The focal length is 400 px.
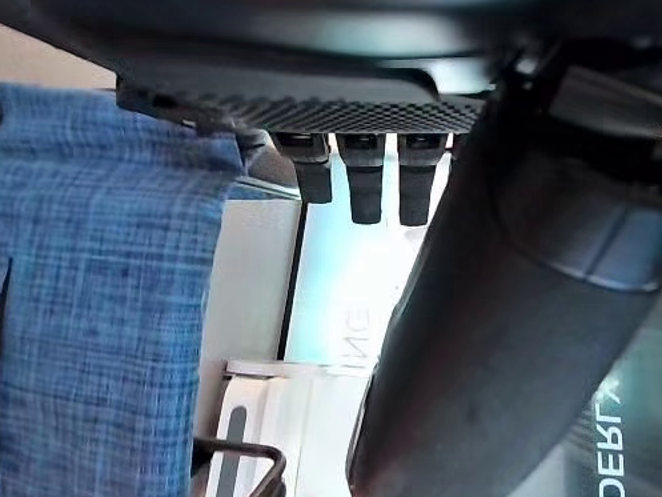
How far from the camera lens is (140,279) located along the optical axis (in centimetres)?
22.5

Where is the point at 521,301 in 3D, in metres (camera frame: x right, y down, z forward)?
(0.027, 0.007, 0.054)

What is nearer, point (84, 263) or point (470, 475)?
point (470, 475)

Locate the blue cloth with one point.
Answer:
(75, 332)

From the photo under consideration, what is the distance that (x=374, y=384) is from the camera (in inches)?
3.10

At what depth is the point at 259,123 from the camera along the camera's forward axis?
3.13 inches

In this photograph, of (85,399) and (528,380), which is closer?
(528,380)

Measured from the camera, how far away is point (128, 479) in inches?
8.59

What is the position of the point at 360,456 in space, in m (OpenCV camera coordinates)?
(0.006, 0.045, 0.085)

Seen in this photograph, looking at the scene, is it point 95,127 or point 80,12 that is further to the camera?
point 95,127

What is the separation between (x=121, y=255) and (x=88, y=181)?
4.3 centimetres

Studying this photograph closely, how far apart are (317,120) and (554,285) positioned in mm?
50

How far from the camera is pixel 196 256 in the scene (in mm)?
216

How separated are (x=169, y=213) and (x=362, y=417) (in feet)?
0.536

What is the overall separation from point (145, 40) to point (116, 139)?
194 millimetres

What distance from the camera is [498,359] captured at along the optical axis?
0.058 metres

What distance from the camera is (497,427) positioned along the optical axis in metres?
0.063

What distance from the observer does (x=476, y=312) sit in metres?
0.057
